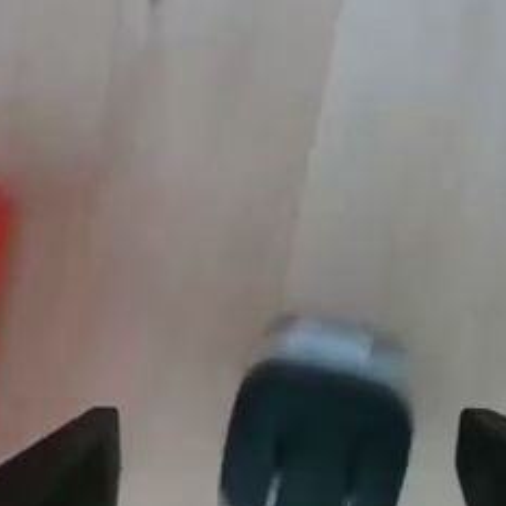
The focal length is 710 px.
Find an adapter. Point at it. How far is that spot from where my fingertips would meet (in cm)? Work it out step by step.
Where the fingertips would meet: at (288, 433), depth ~ 11.0 cm
Adapter: at (315, 452), depth ~ 11.8 cm
Ahead = object depth - fingertip depth = 11.8 - 11.0 = 0.8 cm
Right of the fingertips ~ 0.6 cm
Down from the fingertips ~ 0.5 cm
Distance = sqrt(ahead**2 + right**2 + down**2) = sqrt(0.8**2 + 0.6**2 + 0.5**2) = 1.1 cm
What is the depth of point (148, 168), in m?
0.15
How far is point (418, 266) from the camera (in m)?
0.14
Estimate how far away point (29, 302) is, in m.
0.16
